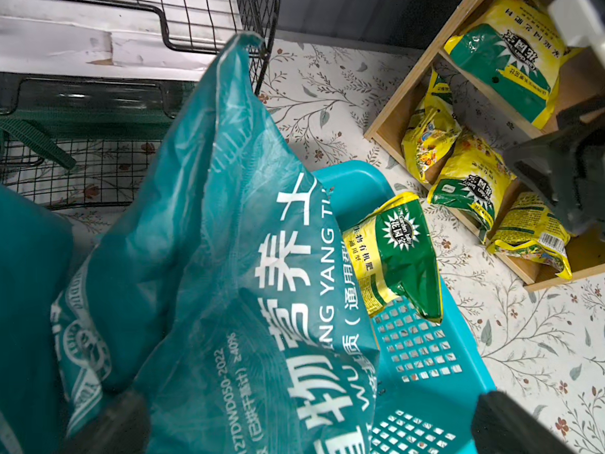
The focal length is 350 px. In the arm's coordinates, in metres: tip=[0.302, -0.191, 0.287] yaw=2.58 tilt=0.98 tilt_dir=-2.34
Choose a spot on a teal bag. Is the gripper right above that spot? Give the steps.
Teal bag: pixel (208, 311)
Where the gripper would land: (268, 408)
Offset right in the picture: about -0.027 m
Offset up in the picture: about 0.036 m
Picture right, in the arm's axes = (cos(yaw), sin(yaw)) = (cos(2.58), sin(2.58)) = (-0.846, 0.533)
Picture up, in the arm's axes = (-sin(yaw), cos(yaw)) = (-0.533, -0.846)
Move = offset right * picture right + offset up * picture up = -0.027 * (-0.846, 0.533) + 0.036 * (-0.533, -0.846) = (0.004, -0.045) m
Target = tip + move = (0.302, -0.191) + (0.004, -0.045) = (0.306, -0.236) m
Length of the move = sqrt(0.004^2 + (-0.045)^2) = 0.045 m
Lined up (within 0.02 m)? 0.045 >= 0.02, so no
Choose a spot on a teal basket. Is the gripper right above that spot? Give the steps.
Teal basket: pixel (436, 377)
Where the gripper would land: (268, 408)
Offset right in the picture: about 0.203 m
Offset up in the picture: about 0.023 m
Picture right, in the arm's axes = (cos(yaw), sin(yaw)) = (cos(2.58), sin(2.58)) = (-0.846, 0.533)
Picture up, in the arm's axes = (-sin(yaw), cos(yaw)) = (-0.533, -0.846)
Move = offset right * picture right + offset up * picture up = 0.203 * (-0.846, 0.533) + 0.023 * (-0.533, -0.846) = (-0.184, 0.089) m
Target = tip + move = (0.302, -0.191) + (-0.184, 0.089) = (0.118, -0.102) m
Length of the move = sqrt((-0.184)^2 + 0.089^2) = 0.204 m
Lined up (within 0.02 m)? 0.204 >= 0.02, so no
